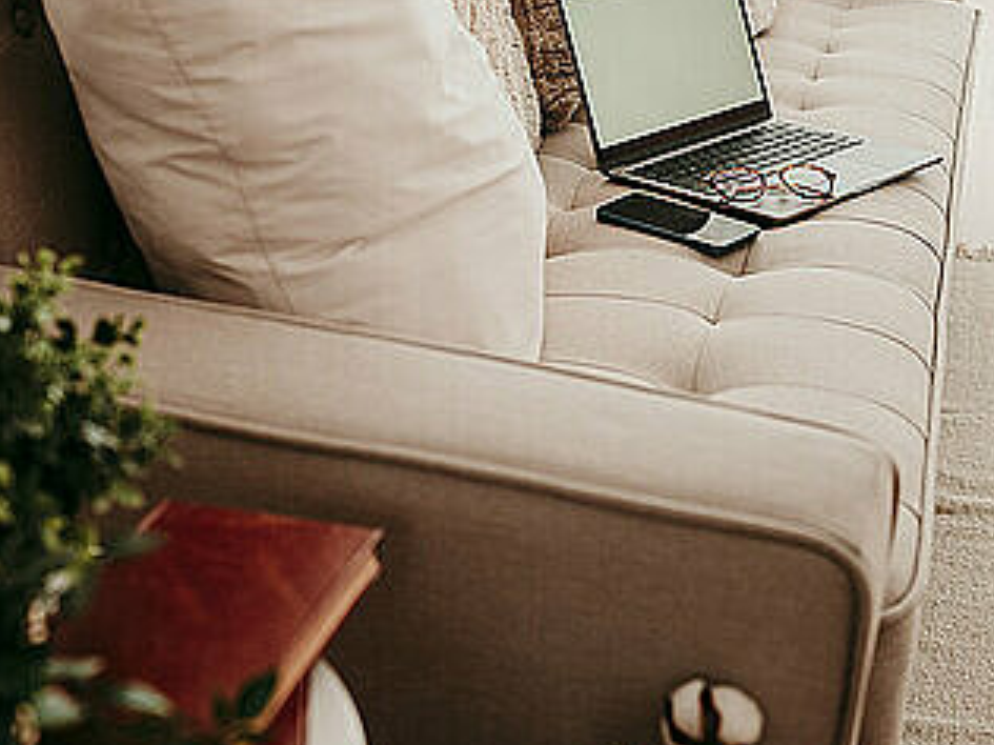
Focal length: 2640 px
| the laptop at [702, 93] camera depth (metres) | 2.51 |
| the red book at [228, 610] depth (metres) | 1.61 |
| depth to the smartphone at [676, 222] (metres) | 2.32 |
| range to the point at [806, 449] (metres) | 1.72 |
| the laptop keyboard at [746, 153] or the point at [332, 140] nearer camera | point at [332, 140] |
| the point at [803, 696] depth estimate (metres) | 1.69 |
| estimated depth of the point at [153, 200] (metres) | 1.90 |
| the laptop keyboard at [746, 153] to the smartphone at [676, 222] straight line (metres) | 0.19 |
